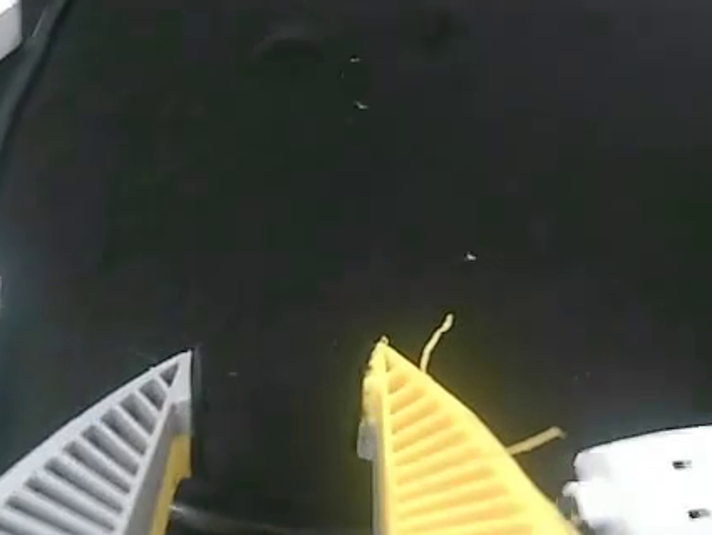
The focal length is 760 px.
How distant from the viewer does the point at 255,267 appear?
0.224 metres

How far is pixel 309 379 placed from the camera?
0.685ft

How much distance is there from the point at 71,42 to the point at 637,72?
0.230 meters

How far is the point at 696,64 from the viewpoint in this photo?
35.4 centimetres

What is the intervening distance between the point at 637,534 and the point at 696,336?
9.2cm

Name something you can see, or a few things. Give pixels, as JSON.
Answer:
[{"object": "thin black cord", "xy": [257, 529]}]

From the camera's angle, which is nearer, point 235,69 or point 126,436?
point 126,436

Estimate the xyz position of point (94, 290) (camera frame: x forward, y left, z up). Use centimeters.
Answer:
(20.3, 7.2, -0.6)

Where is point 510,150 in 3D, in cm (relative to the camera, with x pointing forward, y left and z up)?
(28.7, -5.6, 4.3)

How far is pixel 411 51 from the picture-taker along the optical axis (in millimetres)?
304

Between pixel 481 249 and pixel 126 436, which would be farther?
pixel 481 249

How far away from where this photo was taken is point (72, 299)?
200 mm

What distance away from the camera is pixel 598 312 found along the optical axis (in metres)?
0.255

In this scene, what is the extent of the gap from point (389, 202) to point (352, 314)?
0.157 feet

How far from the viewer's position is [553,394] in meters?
0.231

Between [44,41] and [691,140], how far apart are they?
0.249 meters

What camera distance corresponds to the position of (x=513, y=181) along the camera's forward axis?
278 millimetres
